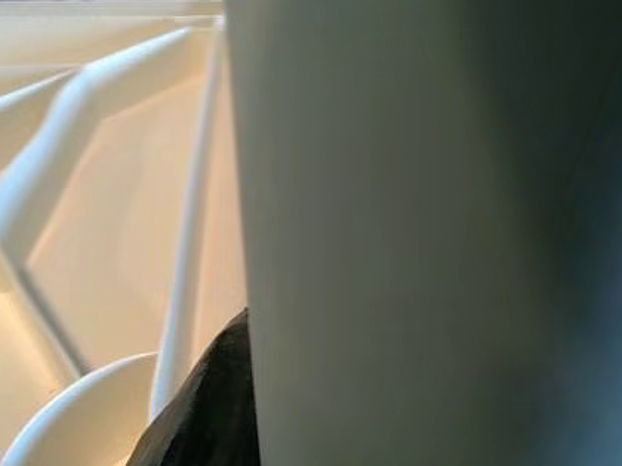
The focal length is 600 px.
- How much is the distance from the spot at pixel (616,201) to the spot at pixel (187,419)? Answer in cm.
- Around 4.8 centimetres.
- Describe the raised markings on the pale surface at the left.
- Raised ridges, some straight and some curved
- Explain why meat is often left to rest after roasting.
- Resting helps the meat hold on to its juices when it is carved.
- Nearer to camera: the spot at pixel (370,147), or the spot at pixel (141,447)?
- The spot at pixel (370,147).
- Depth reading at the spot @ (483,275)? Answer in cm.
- Around 5.3 centimetres.
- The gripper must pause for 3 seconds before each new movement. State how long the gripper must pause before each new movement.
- The gripper must pause for 3 seconds.
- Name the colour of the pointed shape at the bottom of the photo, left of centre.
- Black or very dark brown
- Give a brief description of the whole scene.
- A blurry, smooth grey surface very close to the camera fills the middle of the view and fades into darkness at the right. On the left is a cream-coloured surface with raised ridges, lit by warm light. A dark, pointed shape rises from the bottom edge beside the grey surface.
